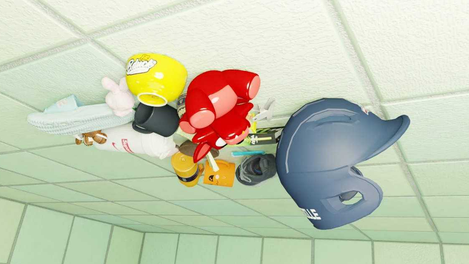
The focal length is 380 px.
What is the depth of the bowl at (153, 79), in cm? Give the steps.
Opposite edges: (125, 79), (186, 79)
Physical size across the line of sight ≈ 11.6 cm
Size in the image = 186 - 125 = 61 px
Depth = focal length × physical size / size in the image = 380 × 11.6 / 61 = 72.3 cm
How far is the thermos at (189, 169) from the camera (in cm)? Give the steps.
Opposite edges: (171, 156), (200, 176)
Physical size across the line of sight ≈ 11.5 cm
Size in the image = √((200 - 171)² + (176 - 156)²) = 35 px
Depth = focal length × physical size / size in the image = 380 × 11.5 / 35 = 124.9 cm
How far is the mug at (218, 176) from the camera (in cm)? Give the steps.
Opposite edges: (204, 173), (235, 173)
Physical size across the line of sight ≈ 9.9 cm
Size in the image = 235 - 204 = 31 px
Depth = focal length × physical size / size in the image = 380 × 9.9 / 31 = 121.4 cm
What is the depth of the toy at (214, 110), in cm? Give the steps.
Opposite edges: (201, 73), (201, 159)
Physical size across the line of sight ≈ 16.7 cm
Size in the image = 159 - 73 = 86 px
Depth = focal length × physical size / size in the image = 380 × 16.7 / 86 = 73.8 cm
